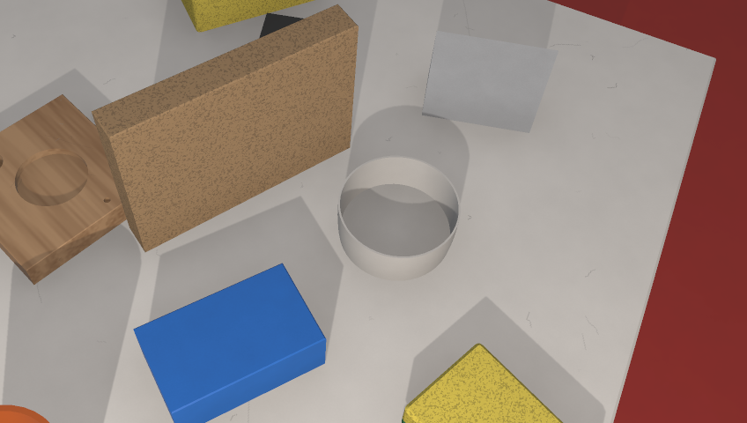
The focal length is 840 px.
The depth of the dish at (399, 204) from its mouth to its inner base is 29 mm.
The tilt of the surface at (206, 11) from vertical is 0°.
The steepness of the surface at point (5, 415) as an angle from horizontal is 82°.
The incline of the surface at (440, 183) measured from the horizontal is 89°.
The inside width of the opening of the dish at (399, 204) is 77 mm.
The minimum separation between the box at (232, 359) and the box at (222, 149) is 66 mm.
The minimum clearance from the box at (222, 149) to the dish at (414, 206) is 35 mm.
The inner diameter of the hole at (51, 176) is 47 mm.
